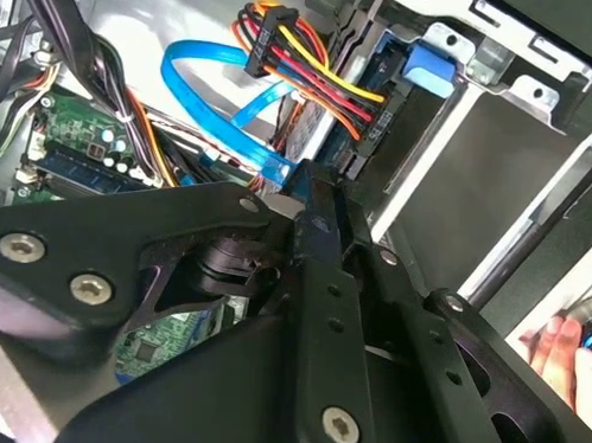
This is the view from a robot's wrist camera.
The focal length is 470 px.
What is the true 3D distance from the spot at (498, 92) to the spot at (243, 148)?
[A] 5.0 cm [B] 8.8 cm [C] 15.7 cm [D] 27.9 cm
B
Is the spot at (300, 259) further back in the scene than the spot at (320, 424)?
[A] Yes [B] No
A
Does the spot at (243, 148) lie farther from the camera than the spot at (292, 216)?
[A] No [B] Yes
B
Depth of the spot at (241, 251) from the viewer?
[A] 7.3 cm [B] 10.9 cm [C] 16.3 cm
B
